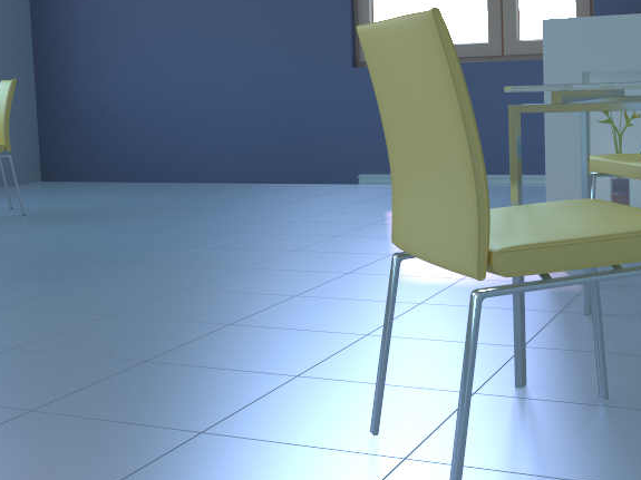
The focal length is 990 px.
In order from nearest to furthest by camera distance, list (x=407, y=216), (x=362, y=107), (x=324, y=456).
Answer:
(x=407, y=216) < (x=324, y=456) < (x=362, y=107)

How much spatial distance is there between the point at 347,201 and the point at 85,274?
6.72ft

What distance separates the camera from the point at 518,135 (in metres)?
1.87

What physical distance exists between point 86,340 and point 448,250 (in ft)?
4.45

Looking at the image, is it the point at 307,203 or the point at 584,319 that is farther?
the point at 307,203

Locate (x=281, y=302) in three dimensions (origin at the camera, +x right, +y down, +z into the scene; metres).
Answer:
(-0.11, 0.17, 2.82)

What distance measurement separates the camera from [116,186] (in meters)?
6.57

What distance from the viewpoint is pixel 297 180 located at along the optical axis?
6233 millimetres

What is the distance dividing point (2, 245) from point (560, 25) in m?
2.42

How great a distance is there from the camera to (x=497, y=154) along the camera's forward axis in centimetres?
561

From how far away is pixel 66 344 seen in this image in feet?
8.09

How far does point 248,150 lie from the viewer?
6.36 meters

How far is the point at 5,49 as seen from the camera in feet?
22.4

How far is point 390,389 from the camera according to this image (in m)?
1.98

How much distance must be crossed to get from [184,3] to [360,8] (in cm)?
124

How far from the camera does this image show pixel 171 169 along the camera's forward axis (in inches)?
262

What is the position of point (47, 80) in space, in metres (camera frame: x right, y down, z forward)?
(-1.91, -1.12, 7.02)

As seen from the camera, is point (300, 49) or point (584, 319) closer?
point (584, 319)

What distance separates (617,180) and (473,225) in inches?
79.0

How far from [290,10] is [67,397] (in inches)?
173

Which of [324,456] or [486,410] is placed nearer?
[324,456]

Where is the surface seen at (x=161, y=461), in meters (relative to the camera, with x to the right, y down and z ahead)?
(-0.26, 0.36, 1.66)

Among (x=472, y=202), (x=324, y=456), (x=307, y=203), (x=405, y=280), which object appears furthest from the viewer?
(x=307, y=203)
